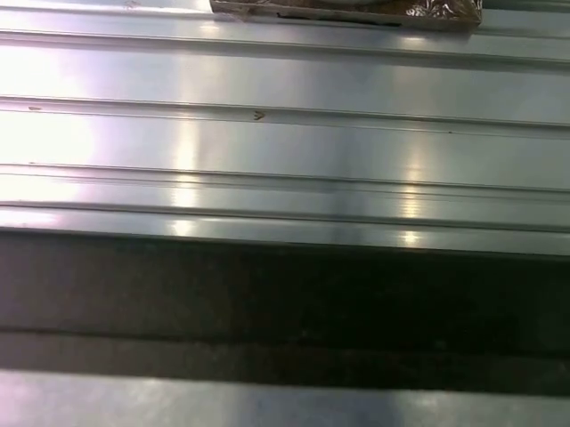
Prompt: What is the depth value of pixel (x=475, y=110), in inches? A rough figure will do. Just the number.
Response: 8

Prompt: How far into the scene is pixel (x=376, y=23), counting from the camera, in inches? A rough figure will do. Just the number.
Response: 8

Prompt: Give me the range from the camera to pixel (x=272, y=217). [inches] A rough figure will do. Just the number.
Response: 8

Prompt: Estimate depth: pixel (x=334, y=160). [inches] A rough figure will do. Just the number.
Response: 8

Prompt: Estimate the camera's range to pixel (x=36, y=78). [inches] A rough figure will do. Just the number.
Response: 8

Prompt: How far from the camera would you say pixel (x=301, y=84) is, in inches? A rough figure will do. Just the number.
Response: 8

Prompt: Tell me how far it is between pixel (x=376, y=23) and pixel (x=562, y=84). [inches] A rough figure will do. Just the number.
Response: 5

